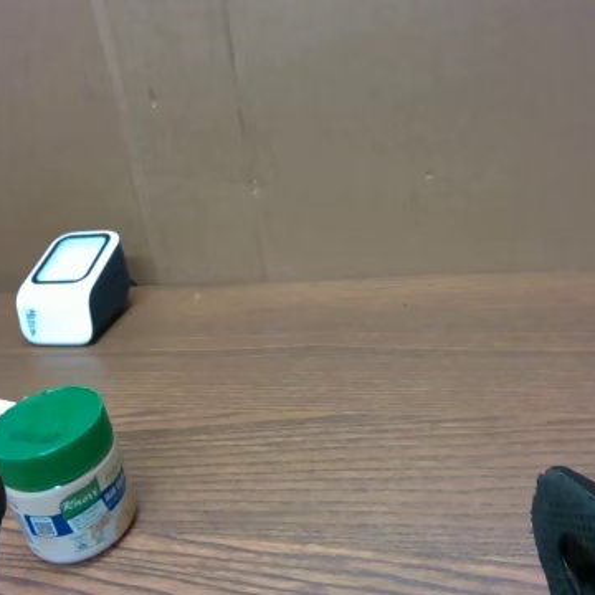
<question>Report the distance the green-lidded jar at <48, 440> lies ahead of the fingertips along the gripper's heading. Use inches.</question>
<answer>That'd be 6.2 inches.</answer>
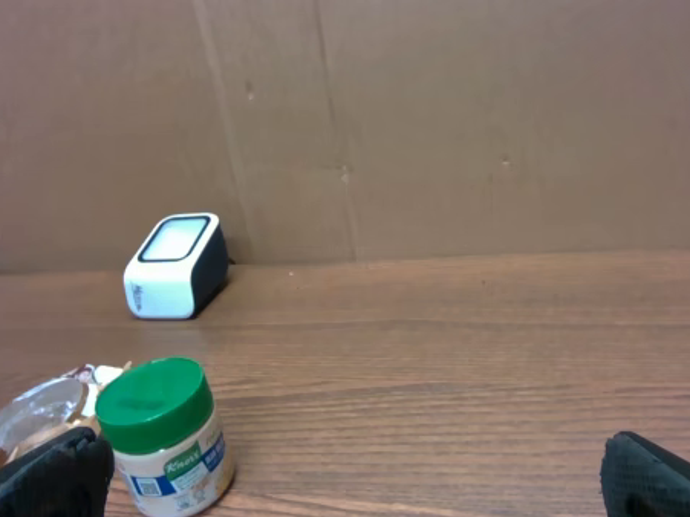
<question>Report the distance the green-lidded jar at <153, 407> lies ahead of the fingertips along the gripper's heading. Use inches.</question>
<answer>That'd be 6.2 inches.</answer>
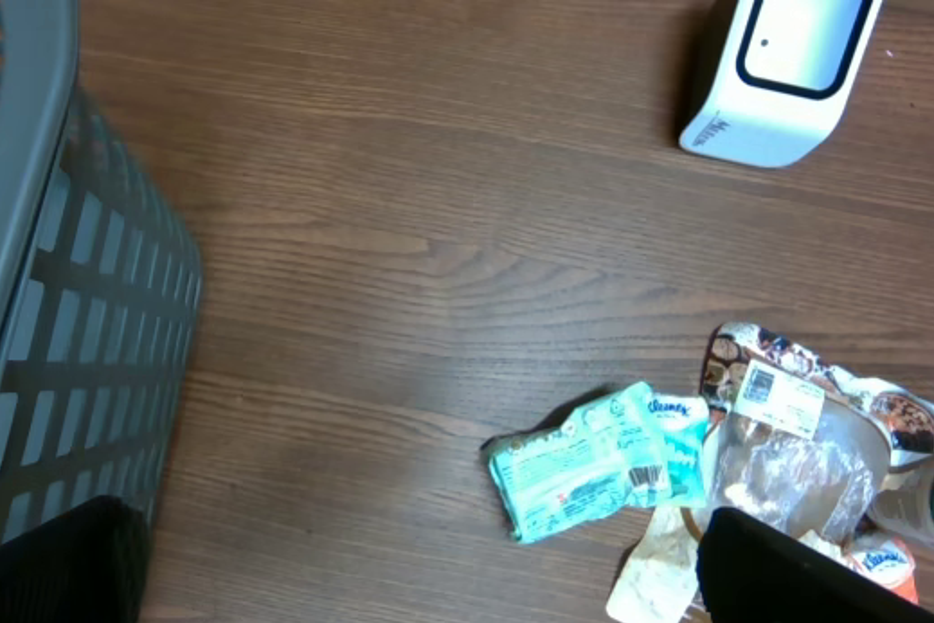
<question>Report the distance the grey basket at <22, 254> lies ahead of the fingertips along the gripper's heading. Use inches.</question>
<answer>That'd be 2.9 inches.</answer>
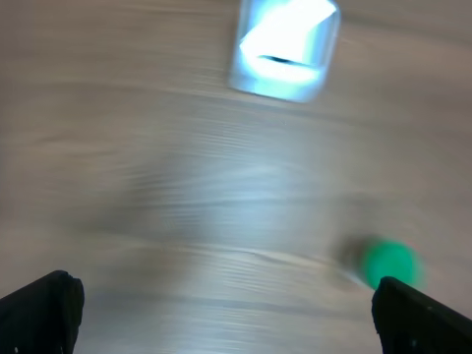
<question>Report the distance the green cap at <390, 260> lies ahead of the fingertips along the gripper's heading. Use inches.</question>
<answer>That'd be 9.1 inches.</answer>
